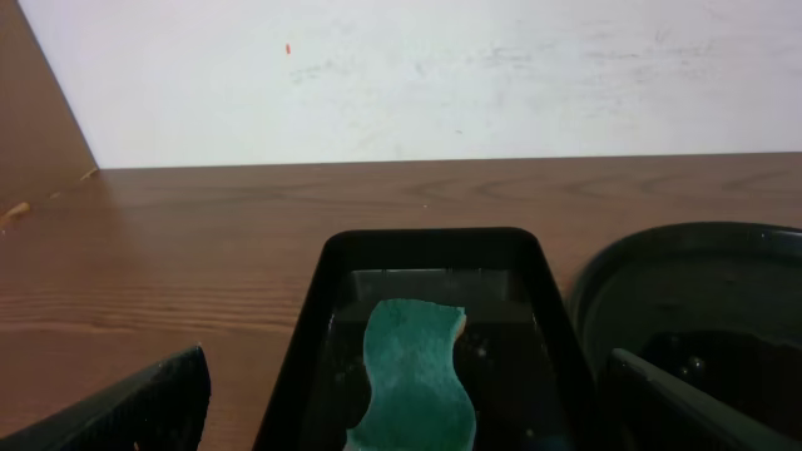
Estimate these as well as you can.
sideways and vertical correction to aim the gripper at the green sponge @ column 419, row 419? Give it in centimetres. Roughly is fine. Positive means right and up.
[1, -12]
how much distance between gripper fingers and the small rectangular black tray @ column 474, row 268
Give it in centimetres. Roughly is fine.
29
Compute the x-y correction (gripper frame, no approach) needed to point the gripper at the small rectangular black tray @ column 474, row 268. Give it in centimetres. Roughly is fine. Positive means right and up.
[7, -13]
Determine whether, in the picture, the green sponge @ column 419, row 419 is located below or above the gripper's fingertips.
below
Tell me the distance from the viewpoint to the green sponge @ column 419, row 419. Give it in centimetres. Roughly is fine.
23
